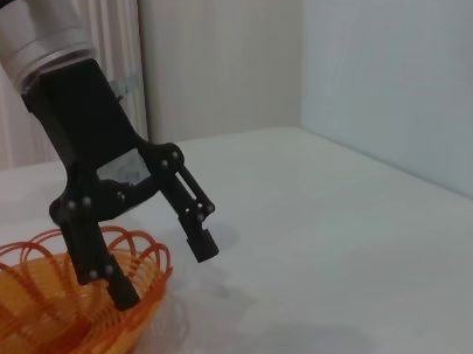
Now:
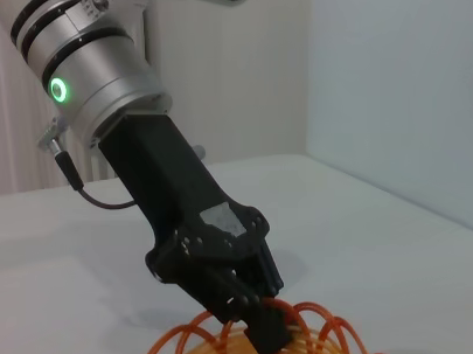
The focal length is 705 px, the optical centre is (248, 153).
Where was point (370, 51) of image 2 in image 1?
[362, 23]
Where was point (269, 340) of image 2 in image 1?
moved
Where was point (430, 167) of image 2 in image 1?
[421, 136]
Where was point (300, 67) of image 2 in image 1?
[293, 41]
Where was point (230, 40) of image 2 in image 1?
[223, 16]
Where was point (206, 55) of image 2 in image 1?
[199, 32]
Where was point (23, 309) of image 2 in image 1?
hidden
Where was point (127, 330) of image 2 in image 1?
hidden
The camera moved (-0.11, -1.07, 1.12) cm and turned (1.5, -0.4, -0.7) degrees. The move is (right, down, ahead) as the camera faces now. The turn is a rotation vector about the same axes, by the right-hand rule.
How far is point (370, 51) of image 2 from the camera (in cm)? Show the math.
In image 1: (362, 23)
Lens distortion: small
Corrected for the turn = (362, 23) rotated by (-1.5, 0.4, 0.7) degrees = (368, 43)
Parallax in y = 43 − 51 = -8 px, too small to triangulate
Depth by eye ≈ 73.2 cm
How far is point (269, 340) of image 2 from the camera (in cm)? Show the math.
In image 1: it moved, so can't triangulate
Depth by eye ≈ 33.1 cm
